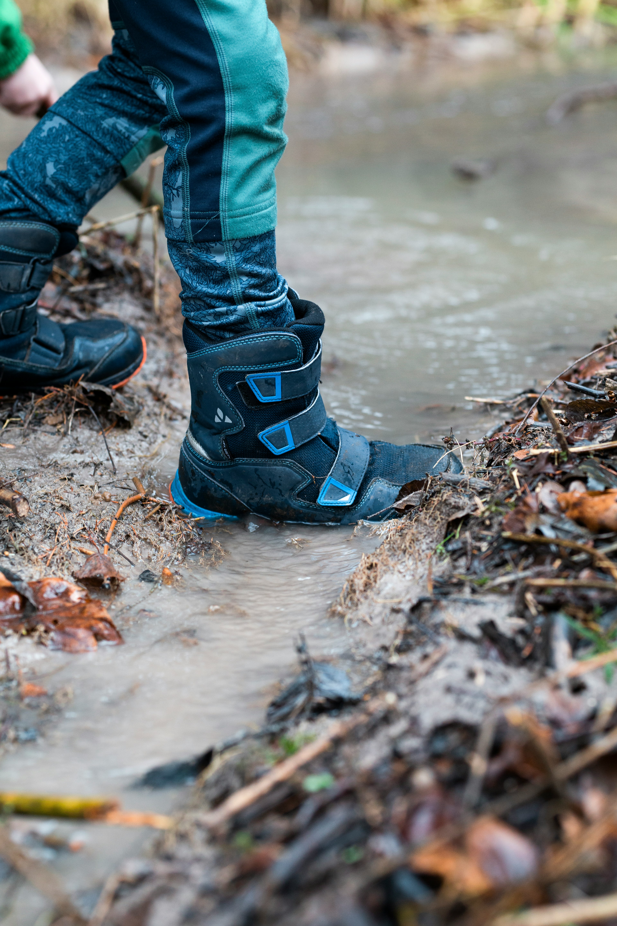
Can you see whether the small stick at x=283, y=769 or the boot sole at x=191, y=506 is farther from the camera?
The boot sole lies farther out.
Judging by the image, how wide do you think the small stick at x=283, y=769 is?
Looks like 9 millimetres.
width check, the boot velcro strap at x=346, y=470 vs 10 millimetres: is it wider
True or false?
True
